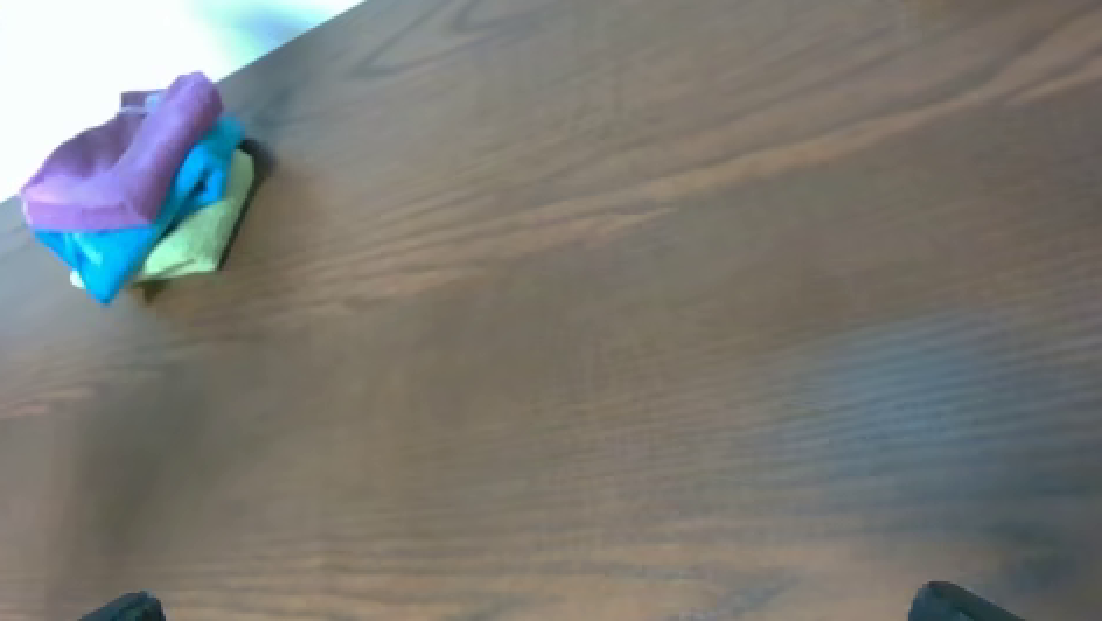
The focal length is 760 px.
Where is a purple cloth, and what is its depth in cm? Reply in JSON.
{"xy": [101, 183], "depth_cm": 52.5}
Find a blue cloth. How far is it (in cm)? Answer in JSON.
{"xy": [101, 255], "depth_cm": 54.2}
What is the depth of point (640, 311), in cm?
34.1
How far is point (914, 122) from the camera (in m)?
0.316
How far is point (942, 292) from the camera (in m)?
0.276
